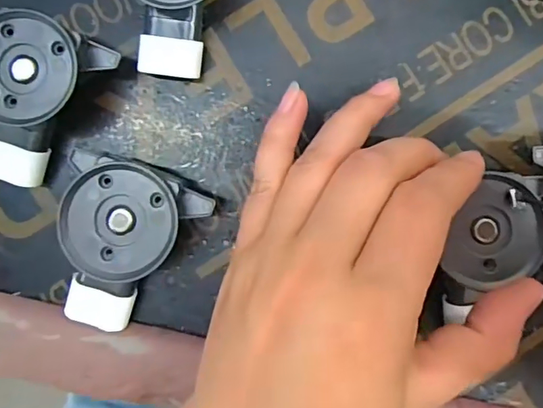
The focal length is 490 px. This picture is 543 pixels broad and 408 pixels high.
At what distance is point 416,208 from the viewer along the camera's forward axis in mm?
147

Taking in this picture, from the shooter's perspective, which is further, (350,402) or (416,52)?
(416,52)

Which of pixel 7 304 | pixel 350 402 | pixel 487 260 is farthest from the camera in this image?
pixel 7 304

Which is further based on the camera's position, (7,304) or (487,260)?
(7,304)

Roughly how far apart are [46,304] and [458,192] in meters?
0.17

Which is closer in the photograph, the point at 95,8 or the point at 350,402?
the point at 350,402

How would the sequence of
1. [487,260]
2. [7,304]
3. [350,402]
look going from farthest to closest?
[7,304]
[487,260]
[350,402]

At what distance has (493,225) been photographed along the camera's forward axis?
18.3 centimetres

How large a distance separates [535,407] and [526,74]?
139mm

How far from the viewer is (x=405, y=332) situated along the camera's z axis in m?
0.14

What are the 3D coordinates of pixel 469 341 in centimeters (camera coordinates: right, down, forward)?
(6.6, 4.4, 16.8)

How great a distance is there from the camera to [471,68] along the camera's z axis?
0.20m

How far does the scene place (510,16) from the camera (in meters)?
0.20

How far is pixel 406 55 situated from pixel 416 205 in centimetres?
8.6

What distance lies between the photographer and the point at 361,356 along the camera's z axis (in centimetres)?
13.6

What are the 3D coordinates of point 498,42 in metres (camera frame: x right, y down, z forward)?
(0.098, -0.070, 0.201)

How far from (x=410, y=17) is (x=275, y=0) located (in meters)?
0.06

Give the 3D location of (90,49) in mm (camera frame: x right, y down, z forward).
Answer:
(-70, -60, 185)

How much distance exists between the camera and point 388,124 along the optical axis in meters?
0.20

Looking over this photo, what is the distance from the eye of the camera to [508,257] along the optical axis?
0.18 meters

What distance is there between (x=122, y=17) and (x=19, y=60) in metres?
0.05

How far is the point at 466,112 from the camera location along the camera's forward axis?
0.20 meters

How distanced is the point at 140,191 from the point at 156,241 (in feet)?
0.06
